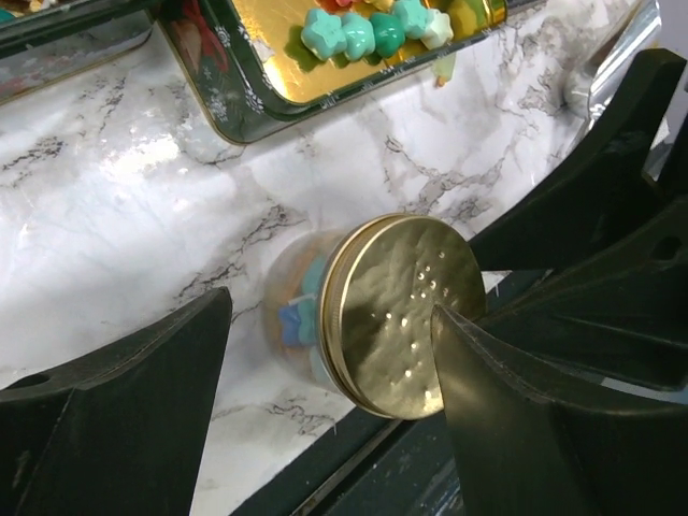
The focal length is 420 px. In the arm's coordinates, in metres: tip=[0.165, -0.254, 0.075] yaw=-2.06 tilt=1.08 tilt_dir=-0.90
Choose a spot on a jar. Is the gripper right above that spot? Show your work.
Jar: at (352, 296)
Spot straight below the gripper: (324, 315)
Gap right in the image ≈ 0.008 m
Gap up in the image ≈ 0.008 m
Image right, in the arm's axes = (cos(yaw), sin(yaw)) = (cos(-2.06), sin(-2.06)) = (-0.470, -0.883)
Image up, in the arm's axes = (-sin(yaw), cos(yaw)) = (0.883, -0.470)
Move = gap right × image right + gap up × image up = 0.008 × (-0.470, -0.883) + 0.008 × (0.883, -0.470) = (0.003, -0.011) m
Goal = tip + move = (0.165, -0.254) + (0.003, -0.011) = (0.168, -0.265) m
Distance to move = √(0.003² + (-0.011)²) = 0.011 m
Lined up (within 0.02 m)? 0.011 < 0.02, so yes
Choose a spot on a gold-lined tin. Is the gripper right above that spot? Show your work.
Gold-lined tin: at (299, 77)
Spot straight below the gripper: (324, 315)
Gap right in the image ≈ 0.019 m (measured in the arm's xy plane; from this camera angle, the point appears left of the landing spot)
Gap up in the image ≈ 0.117 m
Image right, in the arm's axes = (cos(yaw), sin(yaw)) = (cos(-2.06), sin(-2.06)) = (-0.470, -0.883)
Image up, in the arm's axes = (-sin(yaw), cos(yaw)) = (0.883, -0.470)
Move = gap right × image right + gap up × image up = 0.019 × (-0.470, -0.883) + 0.117 × (0.883, -0.470) = (0.094, -0.072) m
Goal = tip + move = (0.165, -0.254) + (0.094, -0.072) = (0.259, -0.326) m
Distance to move = √(0.094² + (-0.072)²) = 0.118 m
Lined up (within 0.02 m)? 0.118 ≥ 0.02, so no
